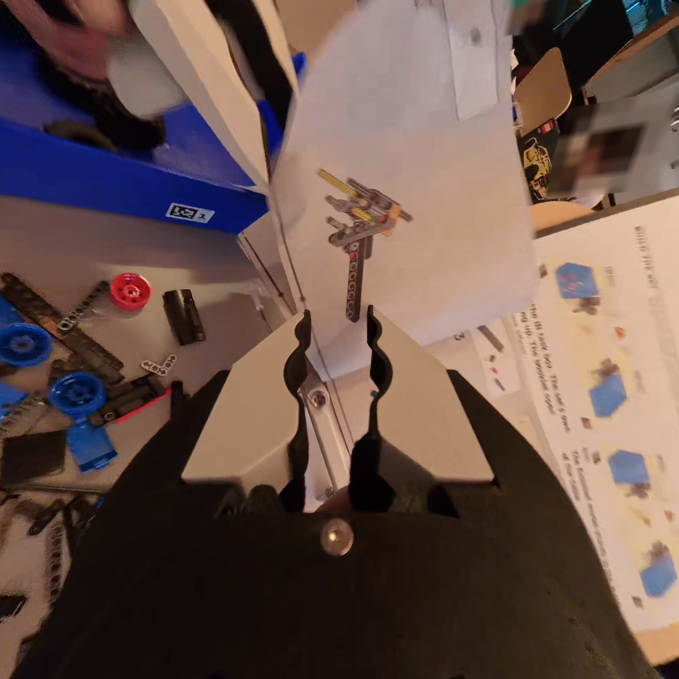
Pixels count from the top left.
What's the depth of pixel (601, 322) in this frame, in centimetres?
Around 19.0 centimetres

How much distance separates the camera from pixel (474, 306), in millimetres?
Around 155 millimetres

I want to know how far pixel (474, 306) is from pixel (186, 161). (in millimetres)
Around 359 millimetres

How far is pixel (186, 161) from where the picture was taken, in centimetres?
Around 33.0 centimetres

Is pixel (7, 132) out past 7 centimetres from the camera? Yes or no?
Yes

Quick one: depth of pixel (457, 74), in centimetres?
Around 11.8 centimetres

